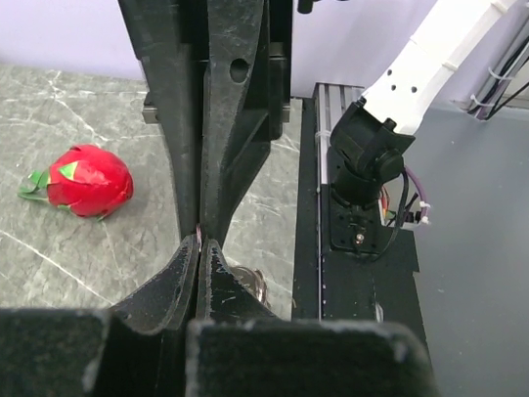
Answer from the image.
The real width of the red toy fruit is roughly 104 millimeters.
